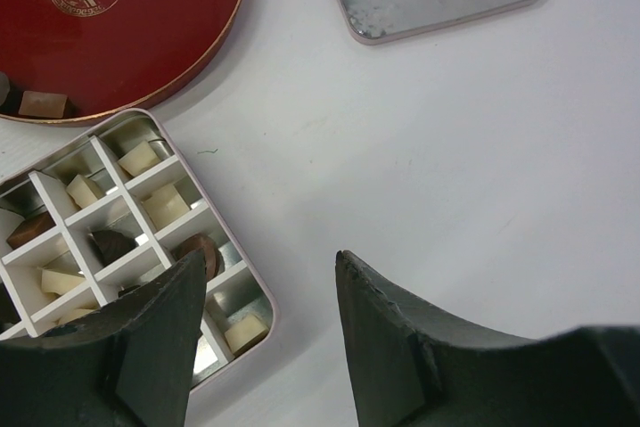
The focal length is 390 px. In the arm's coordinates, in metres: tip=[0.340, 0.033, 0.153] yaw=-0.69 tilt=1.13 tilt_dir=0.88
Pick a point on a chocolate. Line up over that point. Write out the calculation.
Chocolate: at (37, 224)
Going straight down, the gripper lands at: (270, 283)
Gap right in the picture ~ -0.163 m
Gap up in the picture ~ 0.038 m
Picture right, in the arm's axes = (cos(yaw), sin(yaw)) = (cos(-0.69), sin(-0.69)) = (0.771, -0.637)
Picture up, in the arm's axes = (-sin(yaw), cos(yaw)) = (0.637, 0.771)
Move = gap right * picture right + gap up * picture up = -0.163 * (0.771, -0.637) + 0.038 * (0.637, 0.771) = (-0.101, 0.133) m
New position = tip + move = (0.340, 0.033) + (-0.101, 0.133) = (0.239, 0.166) m
Length of the move = sqrt((-0.101)**2 + 0.133**2) = 0.167 m
Lined up to begin with (within 0.02 m)? 0.167 >= 0.02, so no
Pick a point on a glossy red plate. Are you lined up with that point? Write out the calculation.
Glossy red plate: at (110, 52)
Going straight down, the gripper lands at: (270, 283)
Gap right in the picture ~ -0.140 m
Gap up in the picture ~ 0.197 m
Picture right, in the arm's axes = (cos(yaw), sin(yaw)) = (cos(-0.69), sin(-0.69)) = (0.771, -0.637)
Picture up, in the arm's axes = (-sin(yaw), cos(yaw)) = (0.637, 0.771)
Move = gap right * picture right + gap up * picture up = -0.140 * (0.771, -0.637) + 0.197 * (0.637, 0.771) = (0.018, 0.241) m
New position = tip + move = (0.340, 0.033) + (0.018, 0.241) = (0.358, 0.274) m
Length of the move = sqrt(0.018**2 + 0.241**2) = 0.242 m
Lined up (within 0.02 m)? 0.242 >= 0.02, so no
